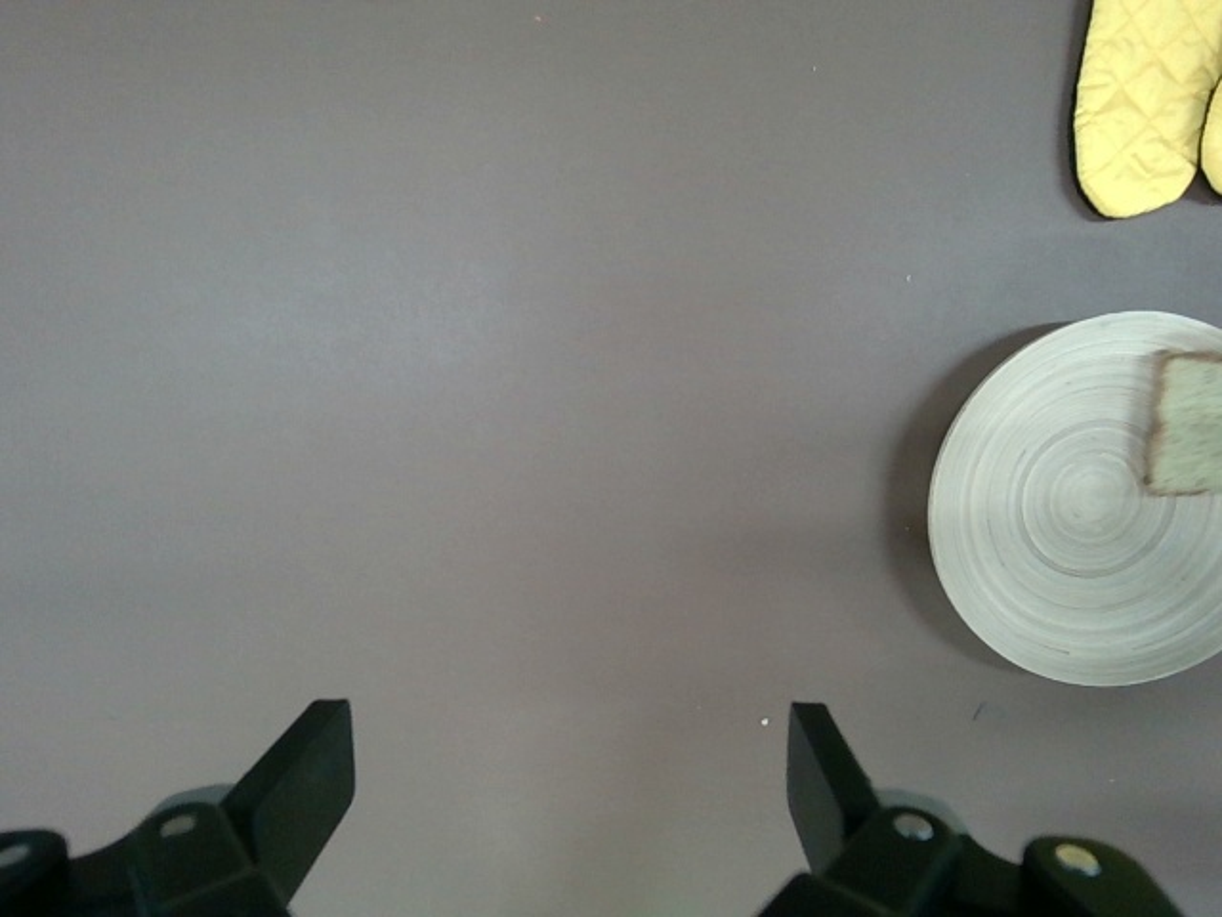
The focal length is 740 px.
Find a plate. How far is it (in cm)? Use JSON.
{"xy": [1083, 574], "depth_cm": 60.5}
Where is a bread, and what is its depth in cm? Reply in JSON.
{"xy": [1186, 438], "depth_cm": 56.8}
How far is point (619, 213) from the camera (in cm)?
58.8
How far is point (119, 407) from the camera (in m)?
0.611
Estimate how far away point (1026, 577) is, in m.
0.602
